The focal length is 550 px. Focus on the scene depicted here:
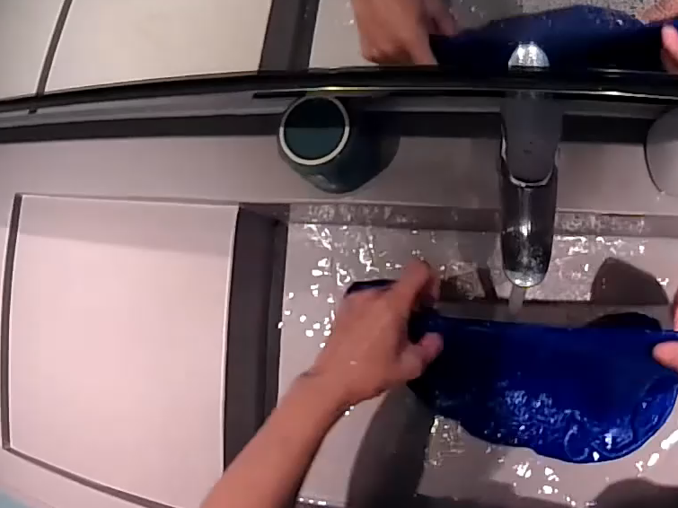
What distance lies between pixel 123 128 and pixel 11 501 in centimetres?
50.5

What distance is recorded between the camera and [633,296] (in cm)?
57.8

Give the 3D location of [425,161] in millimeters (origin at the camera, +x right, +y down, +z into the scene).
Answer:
(82, -89, 523)

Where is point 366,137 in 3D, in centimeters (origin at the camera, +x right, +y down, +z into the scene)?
(2.4, -10.8, 50.7)

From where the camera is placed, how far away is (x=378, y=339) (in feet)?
1.387

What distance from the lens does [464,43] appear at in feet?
2.064

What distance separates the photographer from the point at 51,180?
0.671 m

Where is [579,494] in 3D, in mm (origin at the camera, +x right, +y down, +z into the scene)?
(278, 301, 581)

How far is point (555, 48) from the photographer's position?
1.944 feet

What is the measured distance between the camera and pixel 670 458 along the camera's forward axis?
0.563 m

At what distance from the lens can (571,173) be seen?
48.6 centimetres

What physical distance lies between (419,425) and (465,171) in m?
0.314

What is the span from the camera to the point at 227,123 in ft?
2.084

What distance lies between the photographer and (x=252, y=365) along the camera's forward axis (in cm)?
70.4

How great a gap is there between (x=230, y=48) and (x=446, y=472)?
1.886ft
